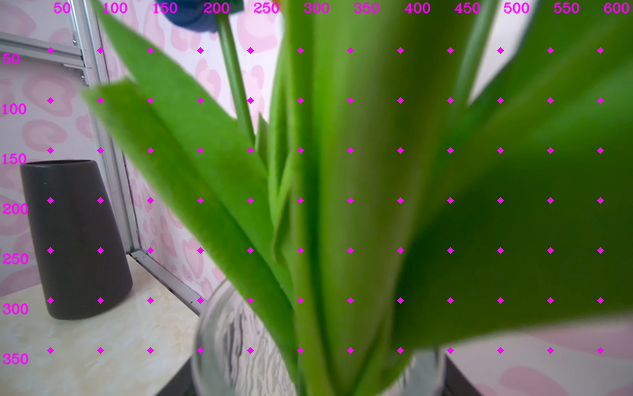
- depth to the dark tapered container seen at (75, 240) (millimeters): 310
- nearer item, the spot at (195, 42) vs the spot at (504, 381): spot at (504, 381)
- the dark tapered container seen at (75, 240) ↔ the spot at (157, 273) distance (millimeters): 173
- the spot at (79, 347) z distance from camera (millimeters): 287
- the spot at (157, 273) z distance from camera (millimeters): 457
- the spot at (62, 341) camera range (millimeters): 296
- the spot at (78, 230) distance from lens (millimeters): 310
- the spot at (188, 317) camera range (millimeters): 337
